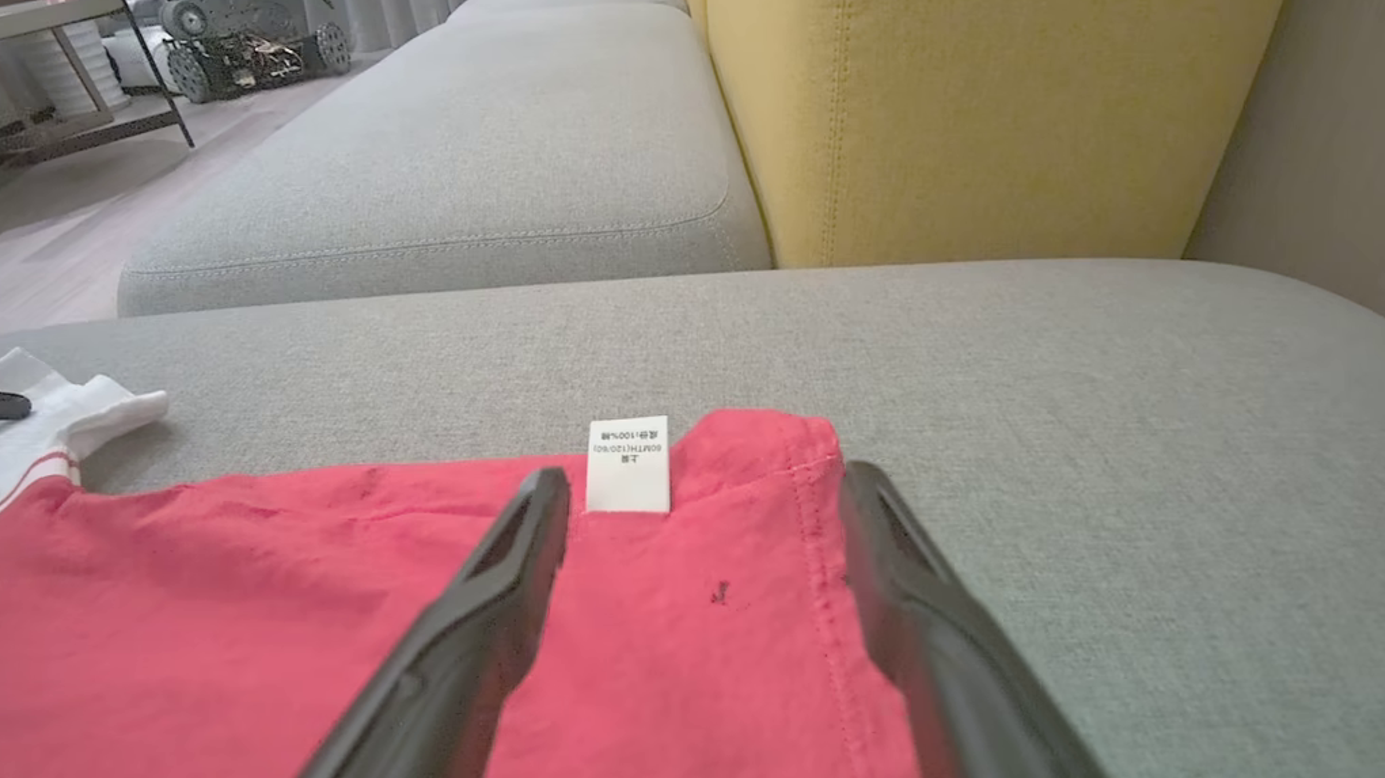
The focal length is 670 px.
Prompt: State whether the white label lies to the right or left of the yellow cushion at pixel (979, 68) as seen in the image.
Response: left

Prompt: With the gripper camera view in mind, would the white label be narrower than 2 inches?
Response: yes

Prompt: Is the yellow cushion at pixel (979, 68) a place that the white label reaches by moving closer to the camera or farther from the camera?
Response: farther

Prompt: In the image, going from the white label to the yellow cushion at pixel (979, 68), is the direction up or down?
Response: up

